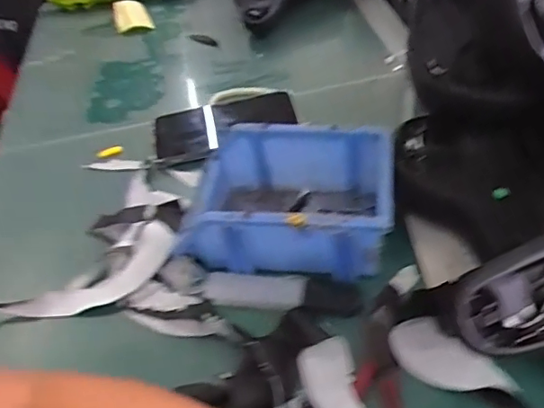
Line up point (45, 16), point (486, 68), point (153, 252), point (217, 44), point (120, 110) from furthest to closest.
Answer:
1. point (45, 16)
2. point (217, 44)
3. point (120, 110)
4. point (153, 252)
5. point (486, 68)

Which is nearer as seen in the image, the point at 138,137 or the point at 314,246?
the point at 314,246

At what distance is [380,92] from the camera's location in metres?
0.649

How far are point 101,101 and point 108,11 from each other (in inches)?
11.00

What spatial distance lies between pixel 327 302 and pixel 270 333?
51 millimetres

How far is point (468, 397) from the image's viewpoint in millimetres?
357

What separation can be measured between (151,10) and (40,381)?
730mm

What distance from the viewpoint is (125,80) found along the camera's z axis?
2.444ft

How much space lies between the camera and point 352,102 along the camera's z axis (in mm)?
648

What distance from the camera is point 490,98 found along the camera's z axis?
42.9 cm

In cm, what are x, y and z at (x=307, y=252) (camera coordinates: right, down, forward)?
(2.9, 3.9, 42.5)

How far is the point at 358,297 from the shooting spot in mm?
418

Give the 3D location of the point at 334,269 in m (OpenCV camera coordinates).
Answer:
(0.053, 0.055, 0.442)

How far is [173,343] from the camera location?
0.431 m

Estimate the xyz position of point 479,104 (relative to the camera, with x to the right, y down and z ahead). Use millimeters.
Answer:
(173, -83, 434)

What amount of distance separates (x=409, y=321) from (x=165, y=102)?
0.410 m

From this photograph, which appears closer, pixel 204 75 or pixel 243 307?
pixel 243 307

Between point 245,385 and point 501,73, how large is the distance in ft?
1.037

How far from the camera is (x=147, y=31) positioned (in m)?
0.829

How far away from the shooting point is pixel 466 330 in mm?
287

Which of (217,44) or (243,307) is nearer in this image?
(243,307)

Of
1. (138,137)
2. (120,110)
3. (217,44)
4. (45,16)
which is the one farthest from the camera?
(45,16)

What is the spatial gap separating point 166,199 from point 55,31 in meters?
0.509
